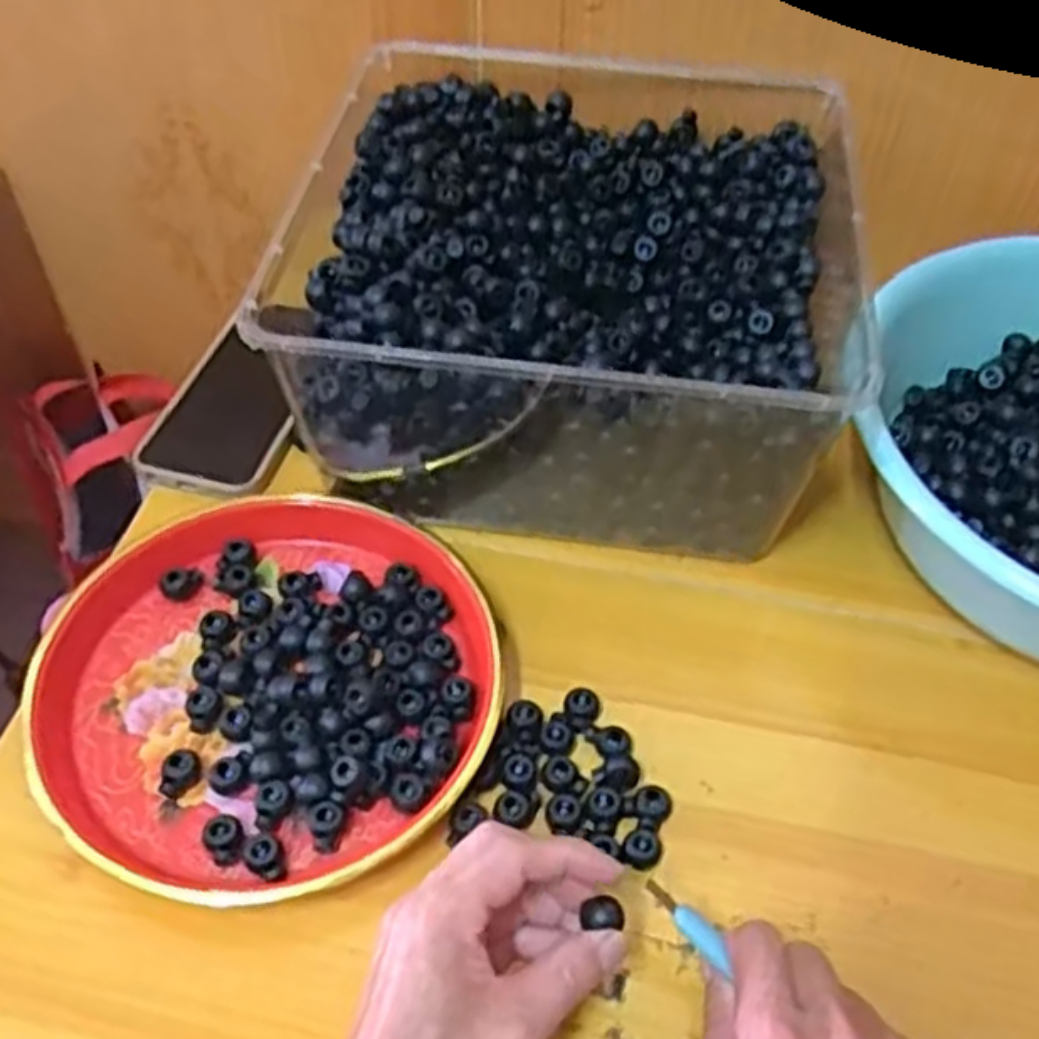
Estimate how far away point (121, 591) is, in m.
0.52
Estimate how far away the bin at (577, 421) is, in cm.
62.9
